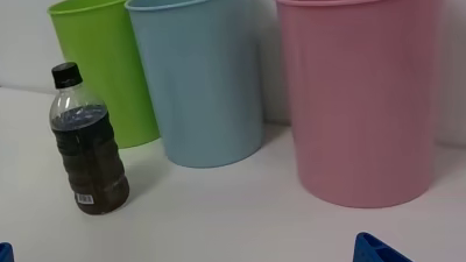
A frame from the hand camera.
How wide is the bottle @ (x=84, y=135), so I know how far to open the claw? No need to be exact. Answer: 6 cm
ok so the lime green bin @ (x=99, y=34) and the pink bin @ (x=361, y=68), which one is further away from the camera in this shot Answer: The lime green bin
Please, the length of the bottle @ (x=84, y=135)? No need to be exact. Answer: 19 cm
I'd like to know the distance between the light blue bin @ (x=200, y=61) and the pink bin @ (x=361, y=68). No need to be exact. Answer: 19 cm
